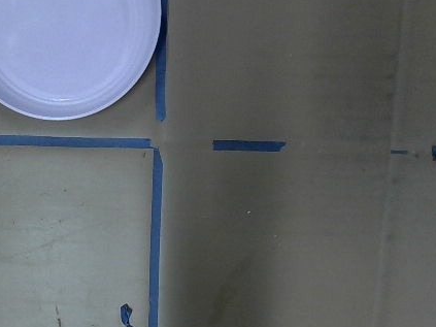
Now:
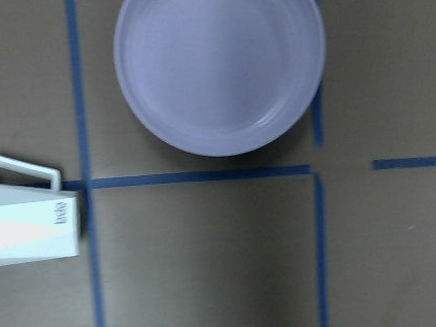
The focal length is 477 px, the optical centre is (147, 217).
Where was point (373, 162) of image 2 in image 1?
[214, 142]
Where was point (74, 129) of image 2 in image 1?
out of view
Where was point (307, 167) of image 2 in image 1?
[148, 141]
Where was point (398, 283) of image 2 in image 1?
[233, 268]
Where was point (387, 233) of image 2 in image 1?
[223, 216]
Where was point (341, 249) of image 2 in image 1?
[177, 227]
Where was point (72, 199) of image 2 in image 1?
out of view
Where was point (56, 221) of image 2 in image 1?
out of view
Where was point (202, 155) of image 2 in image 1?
[41, 119]
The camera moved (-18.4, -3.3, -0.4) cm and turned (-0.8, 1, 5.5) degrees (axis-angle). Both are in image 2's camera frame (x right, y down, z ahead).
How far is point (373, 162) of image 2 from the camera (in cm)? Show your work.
Same point in image 1: (214, 142)
Lens distortion: small
Without the rotation = (214, 142) rotated by (0.8, -1, -5.5) degrees = (198, 130)
Shift in x = 198 - 373 = -175 px
Pixels from centre = 198 - 147 = 51 px
Depth = (focal length * move right - pixels from centre * move ahead) / shift = (477 * (-18.4) - 51 * (-0.4)) / (-175) = (-8776.8 - (-20.4)) / (-175) = -8756.4 / (-175) = 50.0 cm
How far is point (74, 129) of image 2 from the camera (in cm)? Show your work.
Same point in image 1: out of view, so can't triangulate
Depth by eye ~ 48.8 cm
